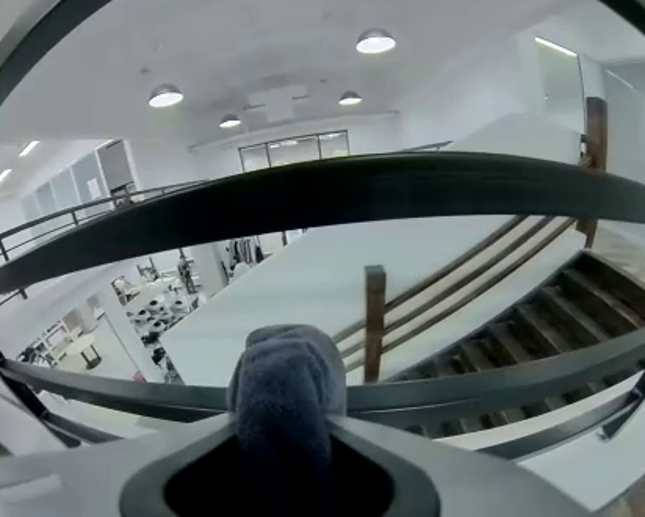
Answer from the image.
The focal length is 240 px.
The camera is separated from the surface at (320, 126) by 6.655 m.
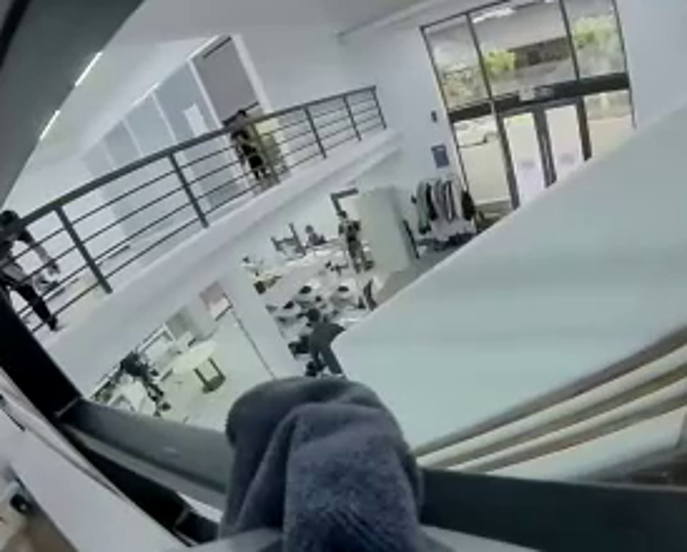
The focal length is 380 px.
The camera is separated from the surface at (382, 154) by 6.876 m.
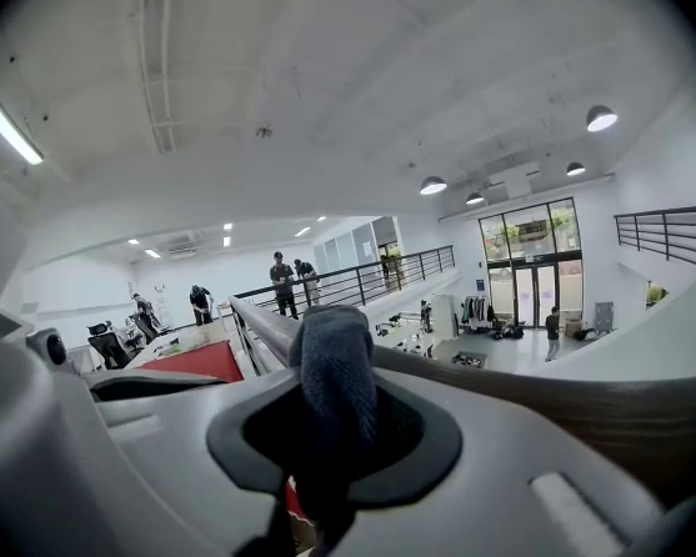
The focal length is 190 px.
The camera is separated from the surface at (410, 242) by 5.496 m.
